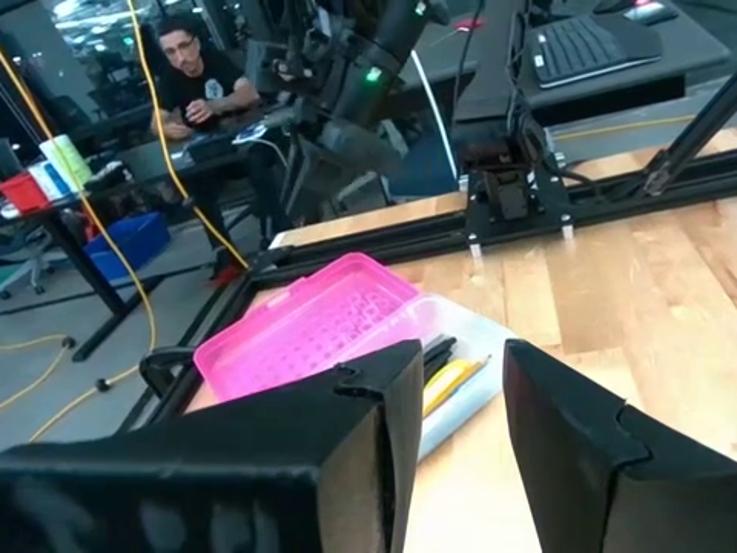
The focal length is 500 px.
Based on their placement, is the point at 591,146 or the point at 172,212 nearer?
the point at 591,146

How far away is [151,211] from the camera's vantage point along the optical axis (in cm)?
364.6

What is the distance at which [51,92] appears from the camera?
3.58m

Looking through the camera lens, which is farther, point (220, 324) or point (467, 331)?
point (220, 324)

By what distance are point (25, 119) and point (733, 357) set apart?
423.2 cm

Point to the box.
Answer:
(372, 329)

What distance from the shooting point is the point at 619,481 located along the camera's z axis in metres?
0.06

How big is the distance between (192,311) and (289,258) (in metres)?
2.10

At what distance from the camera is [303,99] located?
38.7cm

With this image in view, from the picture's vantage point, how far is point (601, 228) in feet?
1.79

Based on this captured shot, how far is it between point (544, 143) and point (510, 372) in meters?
0.49

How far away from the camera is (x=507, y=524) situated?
0.31 metres

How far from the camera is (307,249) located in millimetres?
718

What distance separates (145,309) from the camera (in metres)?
2.87

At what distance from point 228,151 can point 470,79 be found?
144.7cm

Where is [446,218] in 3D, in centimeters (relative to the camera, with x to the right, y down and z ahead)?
(10.4, -7.6, 65.6)

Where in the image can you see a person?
[194, 69]

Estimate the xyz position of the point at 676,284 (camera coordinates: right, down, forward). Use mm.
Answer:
(281, 8, 432)

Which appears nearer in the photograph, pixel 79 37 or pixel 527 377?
pixel 527 377
